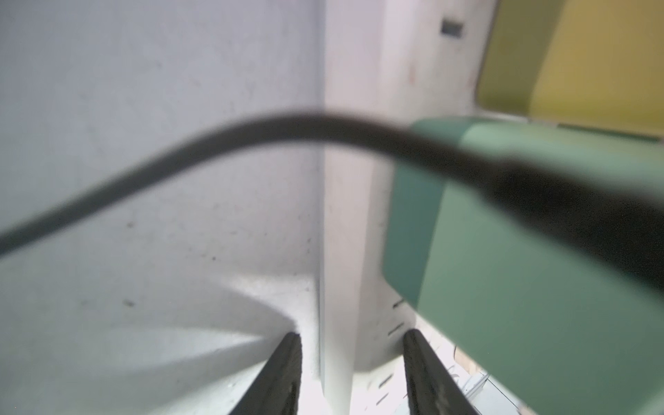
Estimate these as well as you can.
1. what depth is the spot at (525, 39) at
Measure in m.
0.05 m.
2. Estimate, in the real 3D scene, the distance from the spot at (217, 313) to the spot at (221, 396). Measure in m.
0.02 m.
3. distance from camera to the spot at (395, 337), in m?
0.08 m.
4. what's the real distance the spot at (525, 39) to the spot at (156, 365)
Measure in m.
0.12 m.
5. Depth to the spot at (156, 365), please. Measure in m.
0.06 m.
6. Give me the range from the camera to the spot at (313, 153). Measure in m.
0.06 m.
